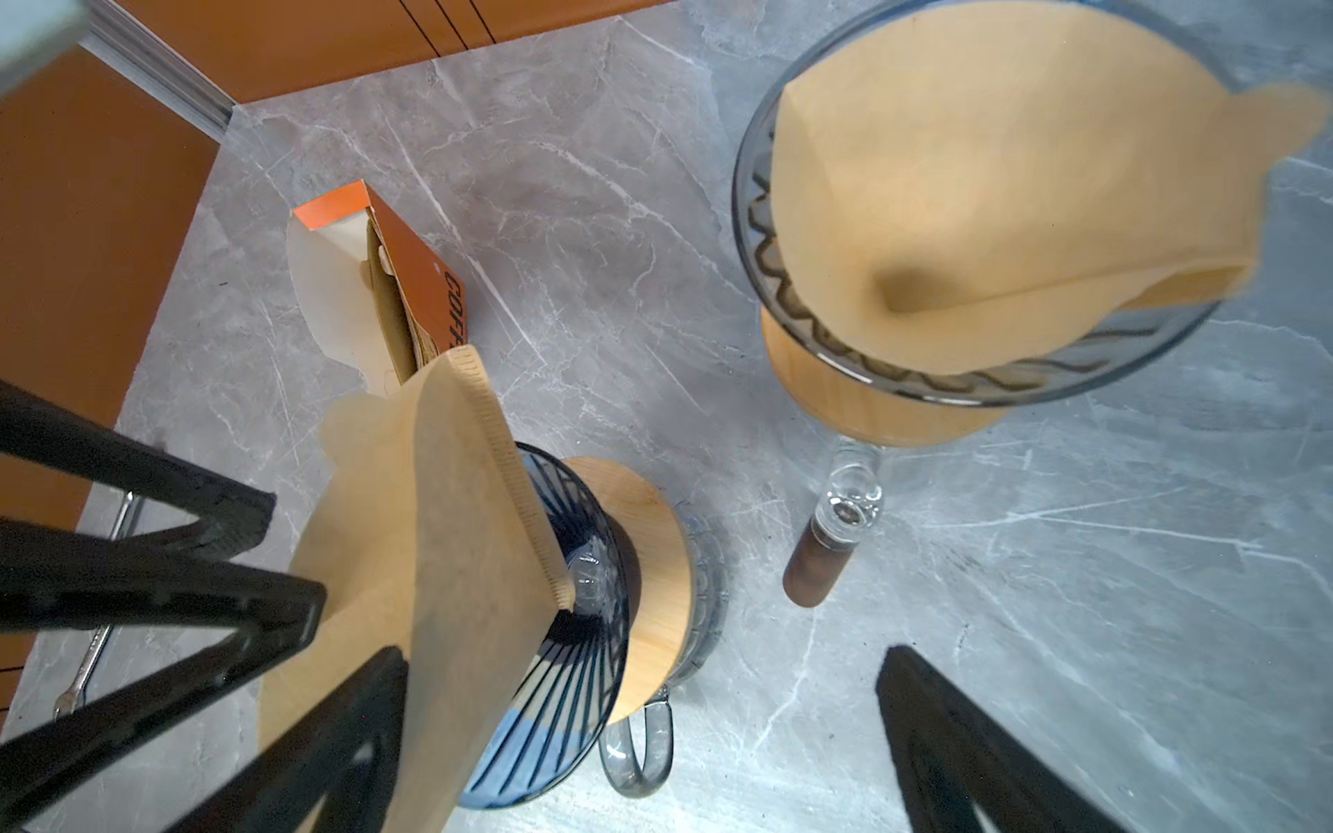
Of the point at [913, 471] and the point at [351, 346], the point at [913, 471] is lower.
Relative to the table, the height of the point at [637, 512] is 0.108 m.
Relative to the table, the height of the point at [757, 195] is 0.188 m.
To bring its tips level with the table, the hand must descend 0.197 m.
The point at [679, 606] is 0.108 m above the table.
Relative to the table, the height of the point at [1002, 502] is 0.000 m.
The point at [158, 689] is 0.227 m above the table.
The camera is 0.297 m above the table.
